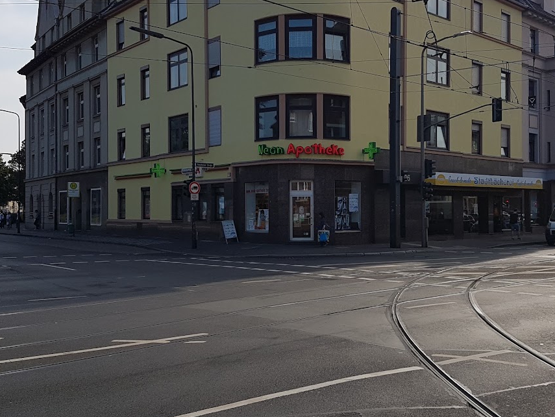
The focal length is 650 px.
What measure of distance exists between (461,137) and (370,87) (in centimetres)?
897

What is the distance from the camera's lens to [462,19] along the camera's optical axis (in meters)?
37.4

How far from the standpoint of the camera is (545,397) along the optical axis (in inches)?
240

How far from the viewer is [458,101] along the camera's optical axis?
3759 cm

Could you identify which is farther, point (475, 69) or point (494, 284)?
point (475, 69)

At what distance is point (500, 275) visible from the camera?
1805cm

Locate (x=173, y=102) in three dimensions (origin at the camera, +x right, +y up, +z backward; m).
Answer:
(-6.07, 6.19, -38.17)

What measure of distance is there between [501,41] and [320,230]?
20411mm

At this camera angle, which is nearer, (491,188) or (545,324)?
(545,324)

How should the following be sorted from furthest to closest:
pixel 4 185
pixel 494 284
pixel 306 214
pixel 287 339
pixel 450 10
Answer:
pixel 4 185 → pixel 450 10 → pixel 306 214 → pixel 494 284 → pixel 287 339

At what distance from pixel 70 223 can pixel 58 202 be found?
4488 mm

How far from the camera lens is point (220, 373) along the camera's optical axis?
7.22m

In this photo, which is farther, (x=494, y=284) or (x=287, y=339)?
(x=494, y=284)

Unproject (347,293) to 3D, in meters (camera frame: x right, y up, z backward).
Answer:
(1.54, -1.87, -14.20)

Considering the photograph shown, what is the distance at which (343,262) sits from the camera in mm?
23607

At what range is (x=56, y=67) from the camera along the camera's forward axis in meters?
56.0

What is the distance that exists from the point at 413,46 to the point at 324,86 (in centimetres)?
700

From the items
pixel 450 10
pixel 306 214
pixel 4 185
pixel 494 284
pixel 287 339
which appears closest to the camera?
pixel 287 339

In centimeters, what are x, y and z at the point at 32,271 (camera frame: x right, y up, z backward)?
(-785, -203, -2130)

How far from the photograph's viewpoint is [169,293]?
15.2 meters

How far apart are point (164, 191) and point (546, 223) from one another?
91.8 ft

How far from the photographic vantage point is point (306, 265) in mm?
22331

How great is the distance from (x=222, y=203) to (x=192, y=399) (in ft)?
91.5
